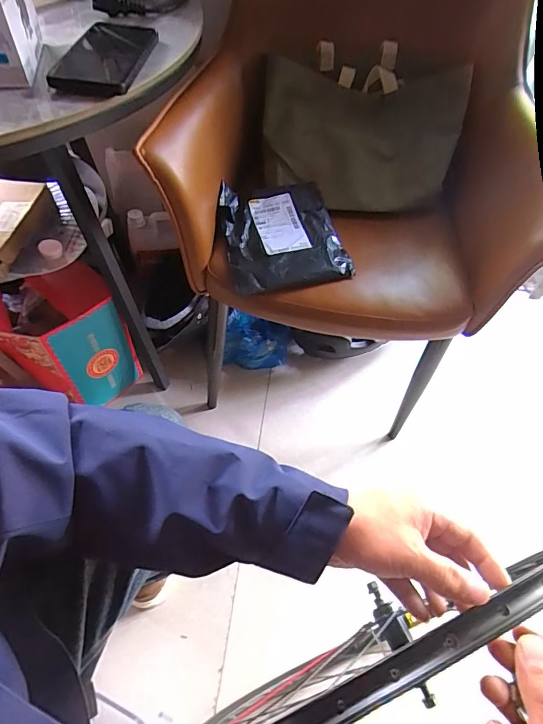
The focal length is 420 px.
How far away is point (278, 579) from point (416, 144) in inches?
32.37

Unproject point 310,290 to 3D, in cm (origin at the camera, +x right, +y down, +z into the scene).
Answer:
(5.9, -11.0, 64.7)

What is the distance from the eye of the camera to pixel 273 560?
0.327 m

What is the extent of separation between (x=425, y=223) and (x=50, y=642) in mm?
778

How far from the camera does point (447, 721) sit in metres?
0.677

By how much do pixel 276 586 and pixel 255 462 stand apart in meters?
0.572

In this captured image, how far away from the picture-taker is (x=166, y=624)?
75.9cm

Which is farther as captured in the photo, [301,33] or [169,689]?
[301,33]

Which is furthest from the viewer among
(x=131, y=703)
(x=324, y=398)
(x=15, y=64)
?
(x=324, y=398)

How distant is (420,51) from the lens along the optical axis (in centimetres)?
69.8

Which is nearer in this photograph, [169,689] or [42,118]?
[42,118]

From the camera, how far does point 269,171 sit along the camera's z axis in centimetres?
73.1

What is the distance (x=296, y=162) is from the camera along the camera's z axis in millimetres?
729

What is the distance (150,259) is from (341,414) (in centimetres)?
64.3

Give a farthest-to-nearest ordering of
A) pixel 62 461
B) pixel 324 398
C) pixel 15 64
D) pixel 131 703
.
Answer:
1. pixel 324 398
2. pixel 131 703
3. pixel 15 64
4. pixel 62 461

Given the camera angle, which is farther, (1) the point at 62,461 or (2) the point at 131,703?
(2) the point at 131,703

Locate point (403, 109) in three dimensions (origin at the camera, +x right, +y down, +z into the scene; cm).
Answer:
(22.6, -43.1, 72.2)

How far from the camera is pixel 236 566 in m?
0.819

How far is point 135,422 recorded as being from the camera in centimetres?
33.7

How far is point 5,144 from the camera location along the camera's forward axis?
373 millimetres

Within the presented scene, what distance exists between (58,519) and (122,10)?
57.3 centimetres

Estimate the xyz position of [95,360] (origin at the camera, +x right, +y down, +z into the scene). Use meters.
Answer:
(-0.361, -0.004, 0.866)

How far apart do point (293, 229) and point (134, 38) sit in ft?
1.055
